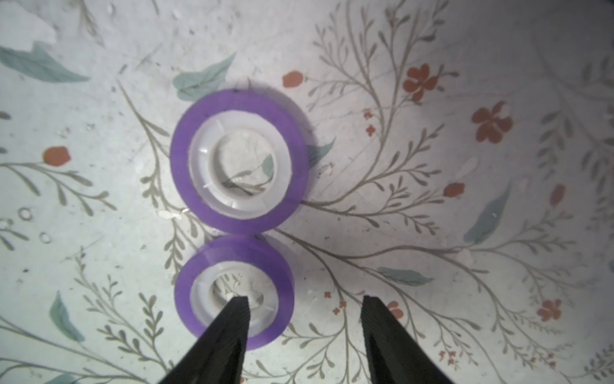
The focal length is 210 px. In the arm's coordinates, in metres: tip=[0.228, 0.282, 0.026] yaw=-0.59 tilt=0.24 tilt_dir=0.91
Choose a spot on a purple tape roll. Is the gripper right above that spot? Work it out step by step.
Purple tape roll: pixel (224, 100)
Where the gripper would land: (305, 288)
Gap right in the image ≈ -0.029 m
Gap up in the image ≈ 0.081 m
Image right, in the arm's axes = (cos(yaw), sin(yaw)) = (cos(-0.59), sin(-0.59)) = (0.831, -0.556)
Image up, in the arm's axes = (-sin(yaw), cos(yaw)) = (0.556, 0.831)
Move = gap right × image right + gap up × image up = -0.029 × (0.831, -0.556) + 0.081 × (0.556, 0.831) = (0.021, 0.083) m
Goal = tip + move = (0.228, 0.282) + (0.021, 0.083) = (0.249, 0.365) m
Distance to move = √(0.021² + 0.083²) = 0.086 m
Lined up (within 0.02 m)? 0.086 ≥ 0.02, so no
